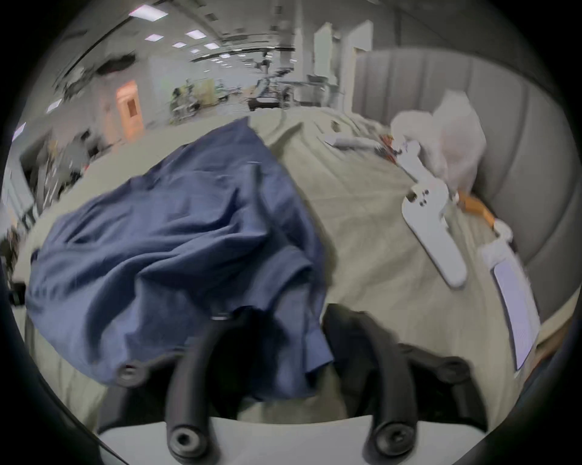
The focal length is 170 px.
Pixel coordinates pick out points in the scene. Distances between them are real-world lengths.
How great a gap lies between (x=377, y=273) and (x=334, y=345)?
6.8 centimetres

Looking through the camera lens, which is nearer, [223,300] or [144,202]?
[223,300]

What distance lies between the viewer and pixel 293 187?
0.18 meters

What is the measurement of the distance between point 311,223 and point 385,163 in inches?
9.34

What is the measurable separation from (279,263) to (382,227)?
11.3 centimetres

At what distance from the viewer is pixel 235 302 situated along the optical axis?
112 millimetres

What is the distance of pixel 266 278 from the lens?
0.12 m

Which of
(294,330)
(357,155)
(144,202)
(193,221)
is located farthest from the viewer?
(357,155)

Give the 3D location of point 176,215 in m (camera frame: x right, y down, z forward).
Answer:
(-0.122, -0.019, 0.157)

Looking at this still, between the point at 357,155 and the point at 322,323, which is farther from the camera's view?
the point at 357,155

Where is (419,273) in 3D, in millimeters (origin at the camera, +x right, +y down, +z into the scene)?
(116, 37, 125)

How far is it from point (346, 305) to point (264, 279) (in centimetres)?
6.0

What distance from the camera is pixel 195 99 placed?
13.992ft

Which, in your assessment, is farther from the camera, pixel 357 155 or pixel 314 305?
pixel 357 155

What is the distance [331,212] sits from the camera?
171mm

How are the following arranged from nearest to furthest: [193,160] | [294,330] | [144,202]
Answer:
[294,330] < [144,202] < [193,160]

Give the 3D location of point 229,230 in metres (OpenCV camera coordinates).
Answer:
(-0.051, -0.002, 0.138)

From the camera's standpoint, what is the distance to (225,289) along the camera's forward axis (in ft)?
0.39

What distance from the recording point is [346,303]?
0.11 m

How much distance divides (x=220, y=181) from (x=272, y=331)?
0.18m

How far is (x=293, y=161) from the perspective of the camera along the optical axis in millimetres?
247

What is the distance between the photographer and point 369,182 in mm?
219

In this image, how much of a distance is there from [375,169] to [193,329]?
0.31m
